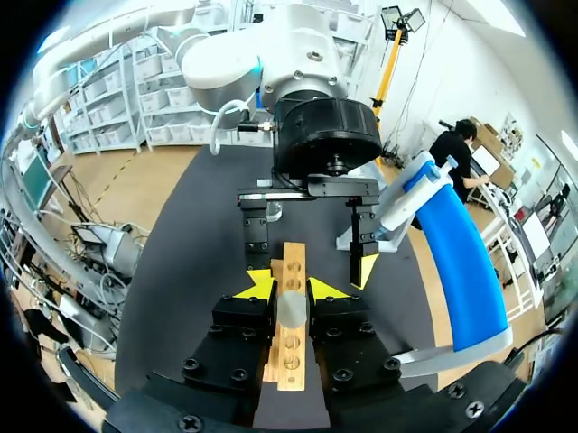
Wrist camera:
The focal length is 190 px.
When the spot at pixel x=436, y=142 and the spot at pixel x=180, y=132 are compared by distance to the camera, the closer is the spot at pixel x=436, y=142.
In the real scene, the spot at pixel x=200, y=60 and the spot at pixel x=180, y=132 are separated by 2030mm, point to point.
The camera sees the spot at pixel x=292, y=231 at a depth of 444mm.
